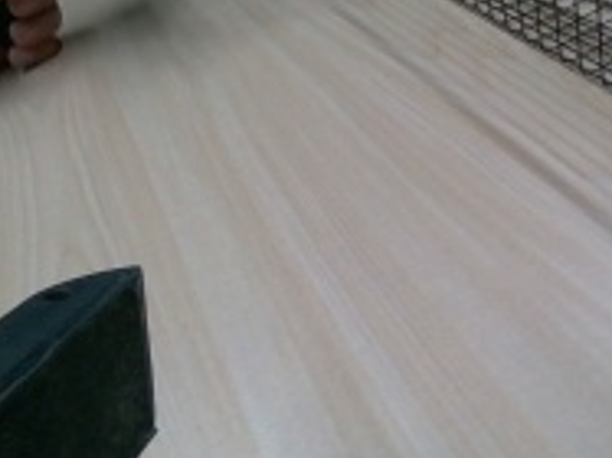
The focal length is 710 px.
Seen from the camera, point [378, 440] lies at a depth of 6.7 inches.
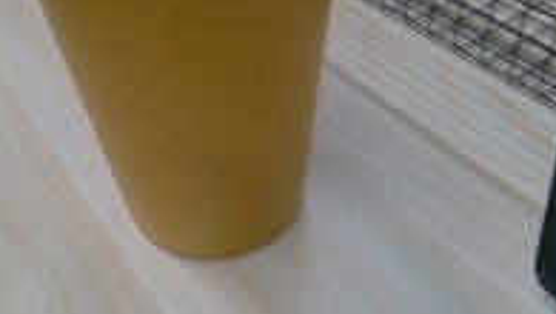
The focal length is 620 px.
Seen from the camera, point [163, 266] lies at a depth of 7.5 inches.
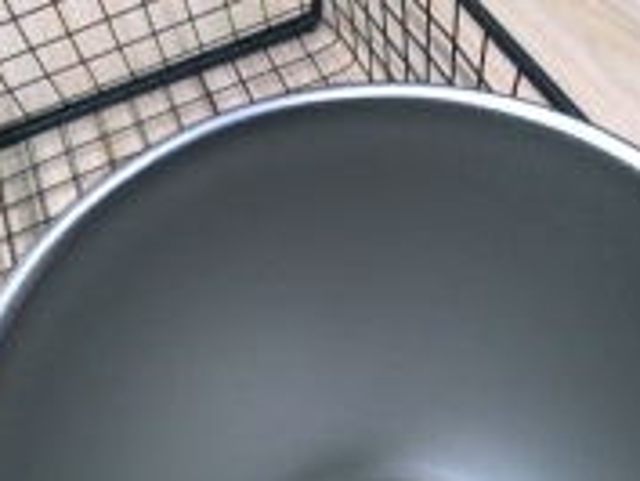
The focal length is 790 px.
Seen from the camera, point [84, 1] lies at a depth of 12.4 inches.
